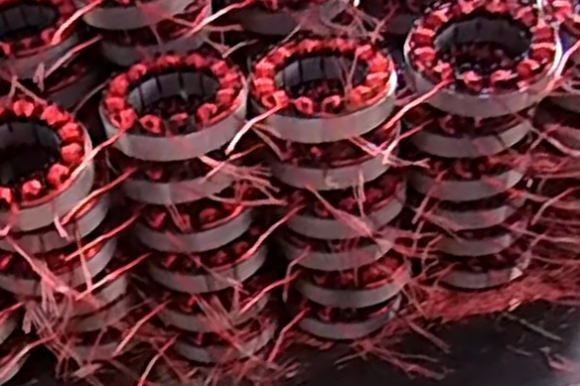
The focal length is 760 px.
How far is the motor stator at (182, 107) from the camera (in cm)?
46.4
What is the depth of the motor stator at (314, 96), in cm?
46.1
